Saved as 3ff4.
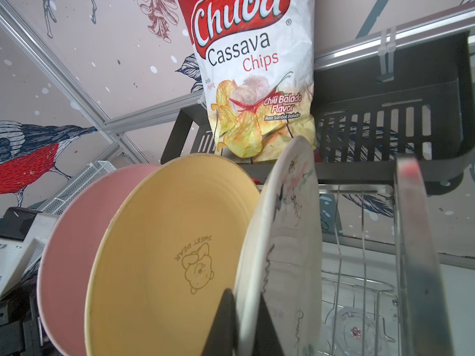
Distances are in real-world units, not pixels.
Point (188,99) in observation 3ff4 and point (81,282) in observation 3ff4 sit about 33 cm from each other.
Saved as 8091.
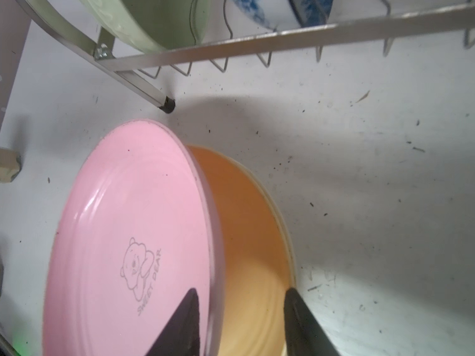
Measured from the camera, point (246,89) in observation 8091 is 20 cm away.
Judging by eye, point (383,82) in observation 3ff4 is 25 cm from the camera.
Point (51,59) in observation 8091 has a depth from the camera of 38 cm.
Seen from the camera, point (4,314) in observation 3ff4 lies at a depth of 20 cm.
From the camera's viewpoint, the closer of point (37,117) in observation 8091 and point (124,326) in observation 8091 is point (124,326) in observation 8091.
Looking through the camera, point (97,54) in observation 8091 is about 17 cm away.
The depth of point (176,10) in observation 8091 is 17 cm.
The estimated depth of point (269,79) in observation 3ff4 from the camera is 25 cm.
